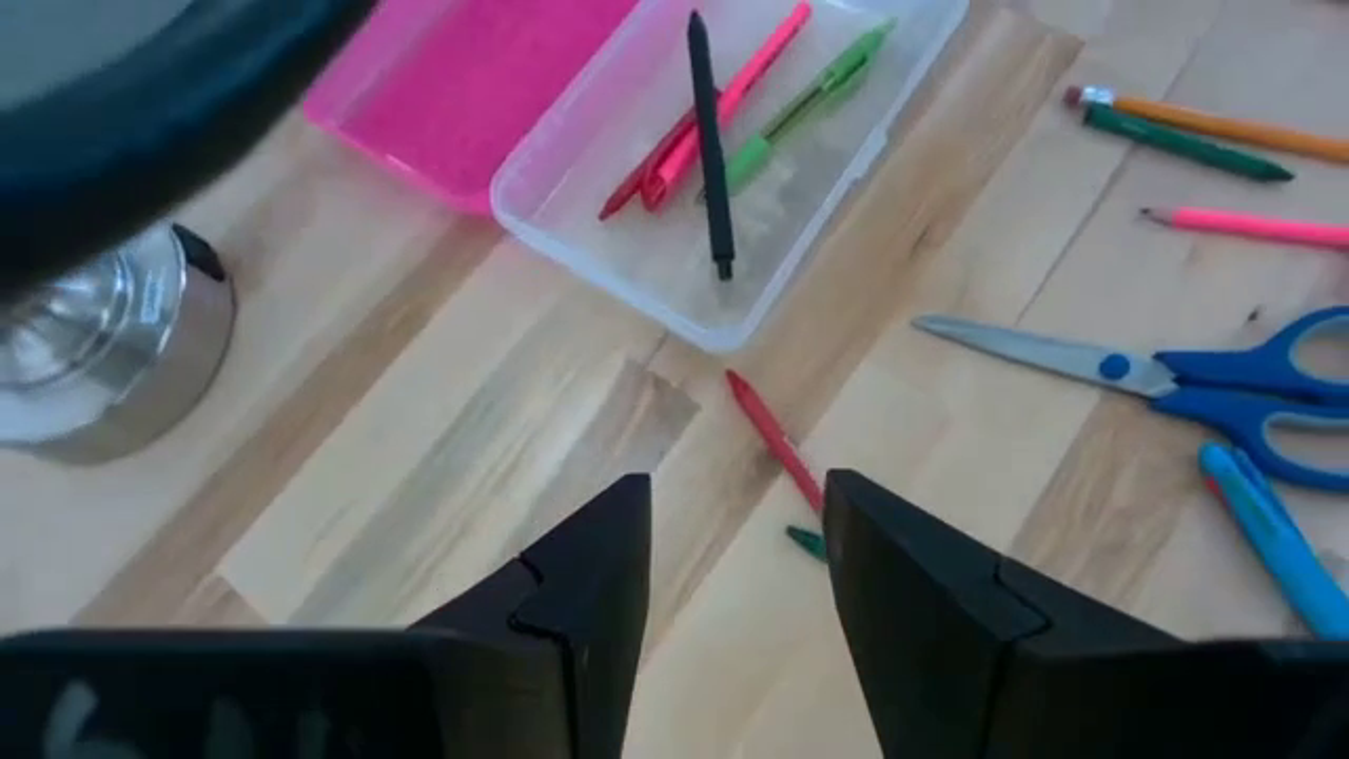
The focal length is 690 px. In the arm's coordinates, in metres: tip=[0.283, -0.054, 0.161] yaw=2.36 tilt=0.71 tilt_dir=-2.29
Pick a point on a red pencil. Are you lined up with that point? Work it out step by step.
Red pencil: at (751, 403)
Where the gripper would land if it went straight down: (731, 586)
Offset right in the picture ≈ 0.010 m
Offset up in the picture ≈ 0.074 m
Picture right, in the arm's axes = (cos(yaw), sin(yaw)) = (cos(2.36), sin(2.36)) = (-0.710, 0.704)
Picture up, in the arm's axes = (-sin(yaw), cos(yaw)) = (-0.704, -0.710)
Move = offset right * picture right + offset up * picture up = 0.010 * (-0.710, 0.704) + 0.074 * (-0.704, -0.710) = (-0.059, -0.045) m
Goal = tip + move = (0.283, -0.054) + (-0.059, -0.045) = (0.224, -0.099) m
Length of the move = sqrt((-0.059)^2 + (-0.045)^2) = 0.074 m
Lined up (within 0.02 m)? 0.074 >= 0.02, so no
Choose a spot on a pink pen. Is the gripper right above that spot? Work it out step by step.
Pink pen: at (667, 171)
Where the gripper would land if it went straight down: (731, 586)
Offset right in the picture ≈ -0.025 m
Offset up in the picture ≈ 0.183 m
Picture right, in the arm's axes = (cos(yaw), sin(yaw)) = (cos(2.36), sin(2.36)) = (-0.710, 0.704)
Picture up, in the arm's axes = (-sin(yaw), cos(yaw)) = (-0.704, -0.710)
Move = offset right * picture right + offset up * picture up = -0.025 * (-0.710, 0.704) + 0.183 * (-0.704, -0.710) = (-0.111, -0.148) m
Goal = tip + move = (0.283, -0.054) + (-0.111, -0.148) = (0.172, -0.202) m
Length of the move = sqrt((-0.111)^2 + (-0.148)^2) = 0.185 m
Lined up (within 0.02 m)? 0.185 >= 0.02, so no
